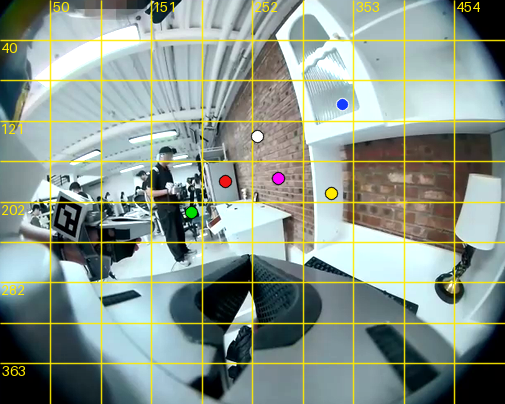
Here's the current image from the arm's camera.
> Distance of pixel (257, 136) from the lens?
Roughly 4.7 ft.
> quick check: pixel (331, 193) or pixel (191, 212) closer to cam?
Pixel (331, 193).
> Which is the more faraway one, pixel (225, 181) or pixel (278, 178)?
Pixel (225, 181).
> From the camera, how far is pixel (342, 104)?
Roughly 0.9 ft.
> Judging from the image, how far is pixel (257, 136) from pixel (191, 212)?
Roughly 7.6 ft.
